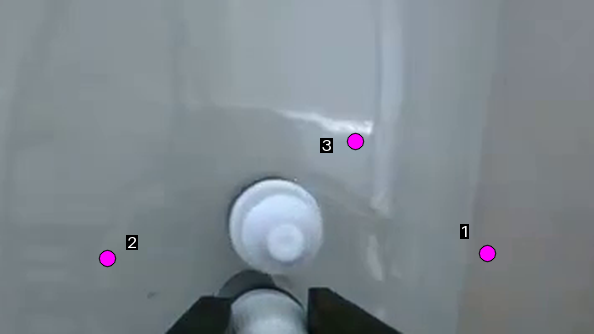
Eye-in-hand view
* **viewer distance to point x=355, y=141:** 13 cm.
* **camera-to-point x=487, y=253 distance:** 13 cm.
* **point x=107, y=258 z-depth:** 12 cm.
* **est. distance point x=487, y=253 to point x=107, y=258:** 9 cm.
